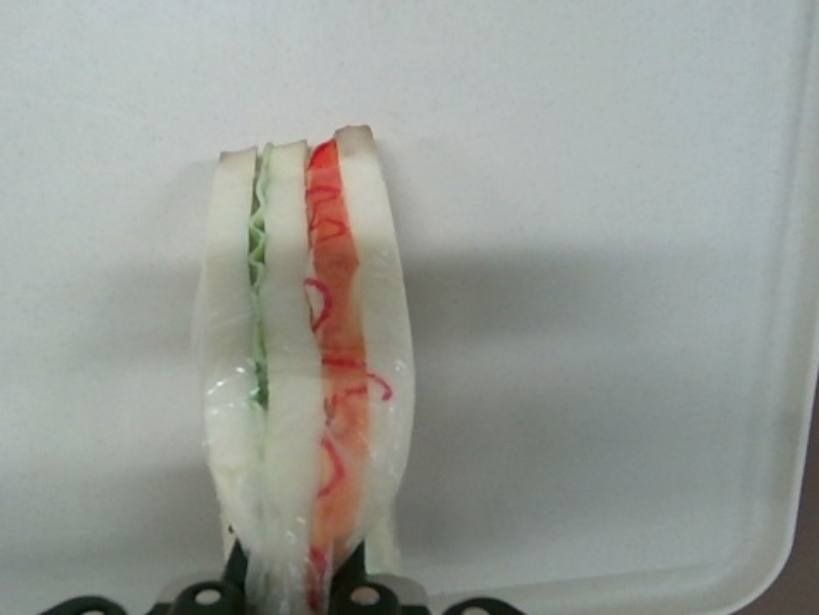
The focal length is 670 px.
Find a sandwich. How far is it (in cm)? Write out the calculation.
Location: (301, 375)
Endpoints: (203, 397), (415, 379)
Apparent span = √((415 - 203)² + (397 - 379)²) = 213 px
Physical span ≈ 4.5 cm
Distance = focal length · physical span / apparent span = 670 · 4.5 / 213 = 14.2 cm
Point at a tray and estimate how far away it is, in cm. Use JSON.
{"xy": [627, 117], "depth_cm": 21.9}
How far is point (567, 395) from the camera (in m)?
0.24
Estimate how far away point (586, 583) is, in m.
0.27
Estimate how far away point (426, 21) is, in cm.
20.5
